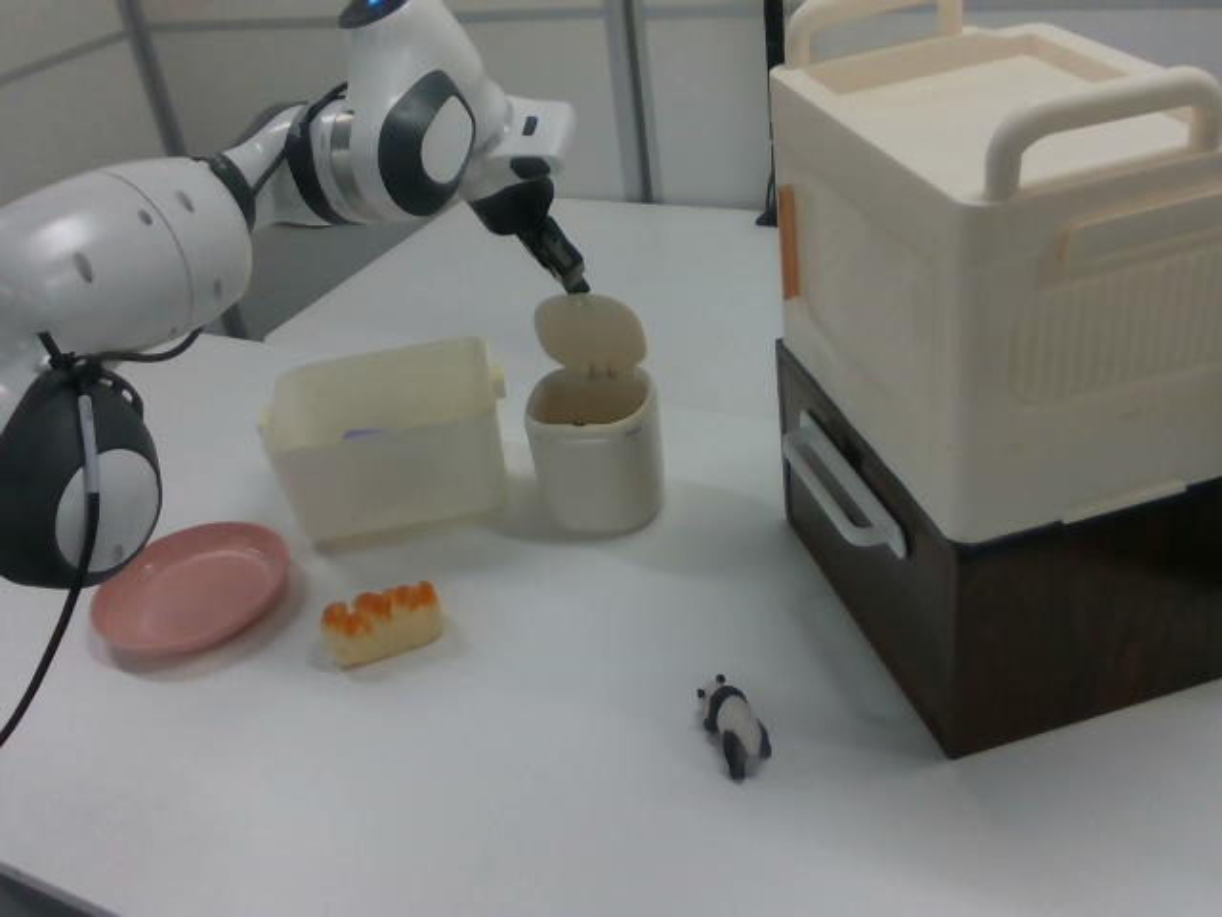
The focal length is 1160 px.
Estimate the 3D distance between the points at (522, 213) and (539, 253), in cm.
6.5
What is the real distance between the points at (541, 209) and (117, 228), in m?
0.447
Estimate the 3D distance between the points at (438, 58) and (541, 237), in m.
0.203
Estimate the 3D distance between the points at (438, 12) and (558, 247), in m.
0.236
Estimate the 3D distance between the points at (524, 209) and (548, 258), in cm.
8.2
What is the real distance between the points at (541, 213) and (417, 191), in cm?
18.0
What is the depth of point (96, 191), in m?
0.664
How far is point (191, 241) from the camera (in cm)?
68.7
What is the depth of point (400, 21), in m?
0.868
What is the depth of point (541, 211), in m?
1.036
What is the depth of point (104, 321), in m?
0.650
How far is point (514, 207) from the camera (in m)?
1.020
